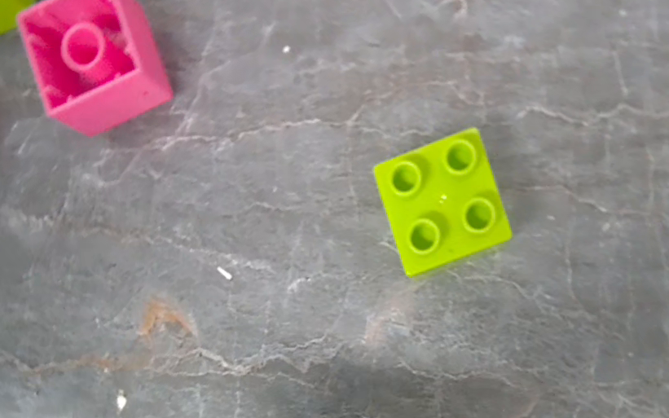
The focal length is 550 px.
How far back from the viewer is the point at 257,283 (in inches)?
7.19

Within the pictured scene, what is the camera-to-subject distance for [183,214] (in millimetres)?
193

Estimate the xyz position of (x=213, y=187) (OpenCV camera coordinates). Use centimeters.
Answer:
(-3.9, -0.5, 19.2)

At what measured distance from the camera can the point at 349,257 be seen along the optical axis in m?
0.177

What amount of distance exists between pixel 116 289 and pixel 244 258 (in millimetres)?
45

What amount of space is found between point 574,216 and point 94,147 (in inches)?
6.33

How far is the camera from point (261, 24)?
199 mm

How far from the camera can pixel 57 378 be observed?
0.629 feet

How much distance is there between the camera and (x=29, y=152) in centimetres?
20.9

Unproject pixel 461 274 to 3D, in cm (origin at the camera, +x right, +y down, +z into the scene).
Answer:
(4.1, 2.0, 16.8)

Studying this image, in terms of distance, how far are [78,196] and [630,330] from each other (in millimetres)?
186

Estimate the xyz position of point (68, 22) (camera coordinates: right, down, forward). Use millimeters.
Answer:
(-81, -51, 195)

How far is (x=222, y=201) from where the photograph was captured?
7.50 inches

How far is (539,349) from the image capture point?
0.520 feet

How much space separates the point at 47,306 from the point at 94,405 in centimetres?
3.5

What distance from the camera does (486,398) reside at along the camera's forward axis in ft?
0.522

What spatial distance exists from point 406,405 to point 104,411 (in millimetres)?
101

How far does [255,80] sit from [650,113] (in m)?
0.127
